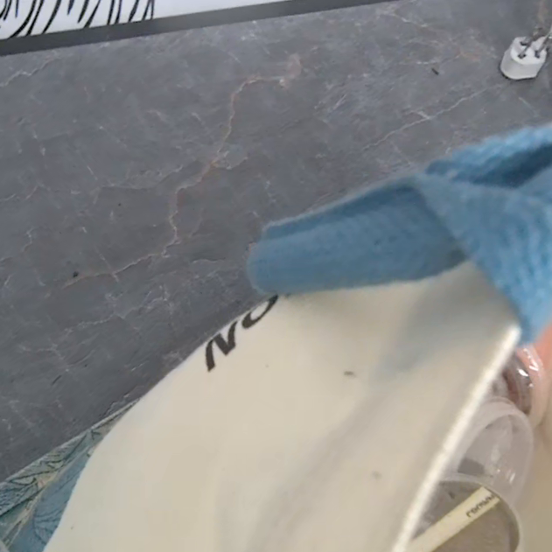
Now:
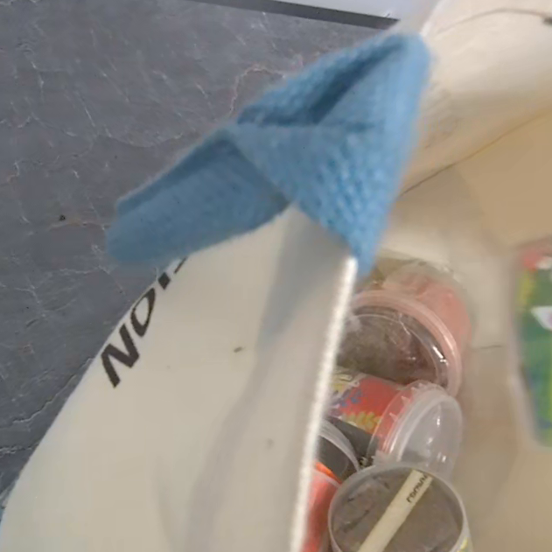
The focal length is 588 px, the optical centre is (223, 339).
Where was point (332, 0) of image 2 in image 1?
out of view
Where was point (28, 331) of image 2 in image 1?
[54, 388]
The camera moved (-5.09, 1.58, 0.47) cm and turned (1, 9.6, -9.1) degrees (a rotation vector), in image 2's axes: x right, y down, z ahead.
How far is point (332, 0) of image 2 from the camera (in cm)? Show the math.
Match in image 1: out of view, so can't triangulate
Depth ≈ 53.2 cm
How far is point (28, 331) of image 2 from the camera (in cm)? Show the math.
Match in image 1: (54, 388)
Lens distortion: small
Corrected for the turn = (54, 388) rotated by (-1, -9.6, 9.1) degrees = (-66, 365)
Disparity in x = -66 − 28 = -94 px
Pixels from centre = -66 − 223 = -289 px
Depth = (focal length × move right − pixels from centre × move ahead) / disparity = (588 × (-5.09) − (-289) × 0.47) / (-94) = (-2992.92 − (-135.83)) / (-94) = -2857.09 / (-94) = 30.4 cm
